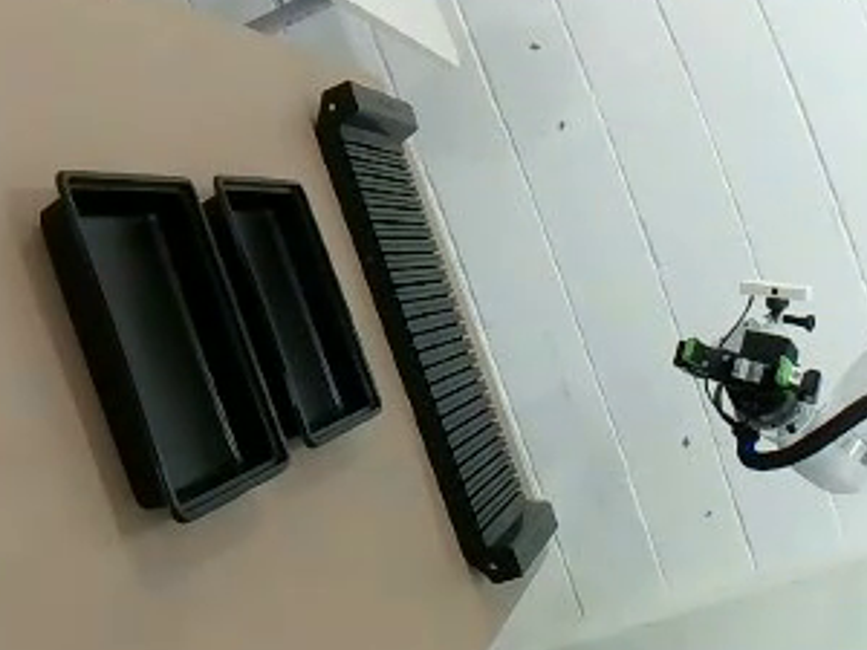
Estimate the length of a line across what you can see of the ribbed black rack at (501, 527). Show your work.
True size ≈ 46.9 cm
Edges: (350, 84), (521, 572)
Size in pixels = √((521 − 350)² + (572 − 84)²) = 517 px
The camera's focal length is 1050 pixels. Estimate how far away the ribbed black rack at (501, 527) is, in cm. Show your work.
Depth = focal length × true size / size in pixels = 1050 × 46.9 / 517 = 95.3 cm
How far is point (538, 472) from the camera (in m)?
2.155
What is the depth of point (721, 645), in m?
2.090
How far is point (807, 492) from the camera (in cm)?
198.9
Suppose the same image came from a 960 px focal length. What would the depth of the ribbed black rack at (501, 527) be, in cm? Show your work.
Depth = focal length × true size / size in pixels = 960 × 46.9 / 517 = 87.1 cm
